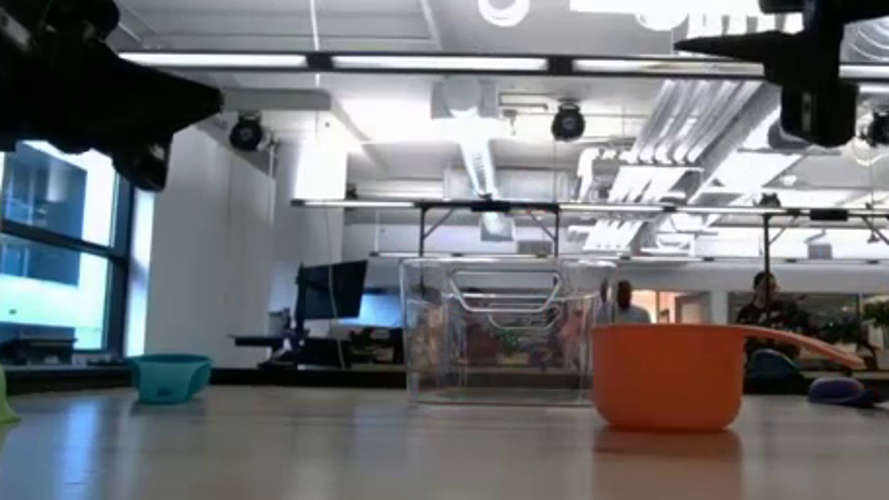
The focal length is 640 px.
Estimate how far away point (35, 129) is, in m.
0.372
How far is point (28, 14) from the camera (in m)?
0.371
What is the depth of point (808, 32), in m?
0.359
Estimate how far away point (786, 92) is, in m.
0.397
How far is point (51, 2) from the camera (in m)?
0.378
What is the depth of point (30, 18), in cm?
36.5
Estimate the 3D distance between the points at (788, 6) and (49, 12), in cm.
45.1
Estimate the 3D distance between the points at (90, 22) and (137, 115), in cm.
9.6
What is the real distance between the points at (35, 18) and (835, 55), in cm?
45.9
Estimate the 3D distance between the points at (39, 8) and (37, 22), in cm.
1.1
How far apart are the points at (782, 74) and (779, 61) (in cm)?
3.1
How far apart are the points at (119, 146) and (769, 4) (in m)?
0.423
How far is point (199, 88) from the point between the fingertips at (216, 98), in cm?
1.1
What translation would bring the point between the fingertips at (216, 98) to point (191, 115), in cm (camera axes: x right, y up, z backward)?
-1.5, -1.1, 0.2
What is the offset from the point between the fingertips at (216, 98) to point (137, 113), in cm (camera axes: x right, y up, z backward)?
-3.7, -1.6, 2.1
